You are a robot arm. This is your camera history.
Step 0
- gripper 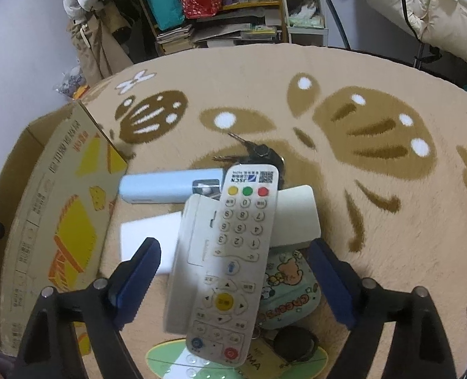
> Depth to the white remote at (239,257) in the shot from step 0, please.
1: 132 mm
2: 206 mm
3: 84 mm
1
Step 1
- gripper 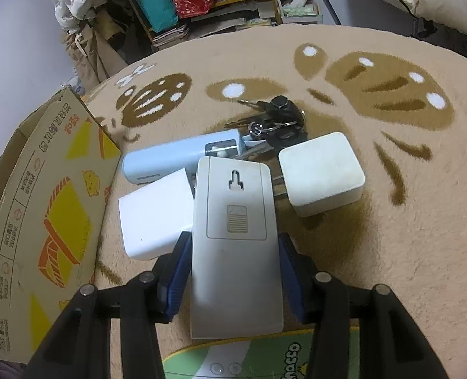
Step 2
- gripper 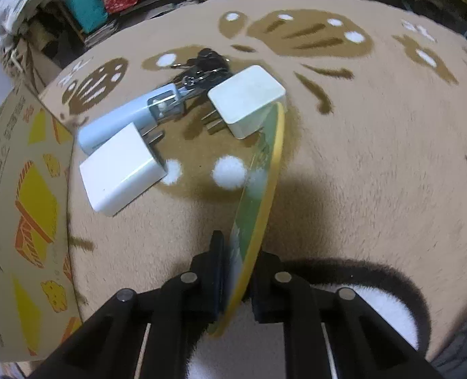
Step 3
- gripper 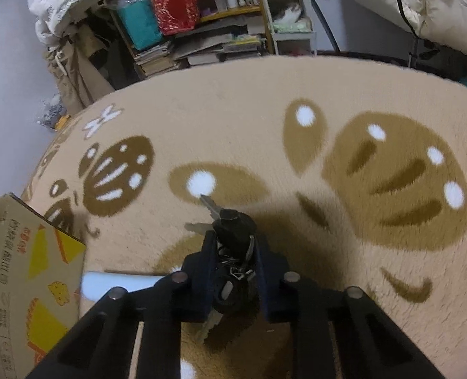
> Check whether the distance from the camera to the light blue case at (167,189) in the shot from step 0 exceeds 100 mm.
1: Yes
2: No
1
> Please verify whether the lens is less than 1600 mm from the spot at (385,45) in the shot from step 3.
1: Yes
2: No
1
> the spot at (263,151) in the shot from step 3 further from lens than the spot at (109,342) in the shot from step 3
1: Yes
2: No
1
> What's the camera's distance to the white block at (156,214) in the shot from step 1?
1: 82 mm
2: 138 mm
2
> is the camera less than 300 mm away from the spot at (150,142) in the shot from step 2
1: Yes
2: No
1
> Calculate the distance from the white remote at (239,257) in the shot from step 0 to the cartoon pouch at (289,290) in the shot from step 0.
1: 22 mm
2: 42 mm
2
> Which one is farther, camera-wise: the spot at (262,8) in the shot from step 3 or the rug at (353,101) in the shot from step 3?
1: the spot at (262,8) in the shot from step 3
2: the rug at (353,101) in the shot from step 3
1
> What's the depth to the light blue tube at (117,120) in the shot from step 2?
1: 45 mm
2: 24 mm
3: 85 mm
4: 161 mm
4
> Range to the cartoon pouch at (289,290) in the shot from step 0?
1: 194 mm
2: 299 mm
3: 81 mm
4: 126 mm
4
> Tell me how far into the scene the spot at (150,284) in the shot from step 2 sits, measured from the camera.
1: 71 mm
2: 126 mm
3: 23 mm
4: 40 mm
2
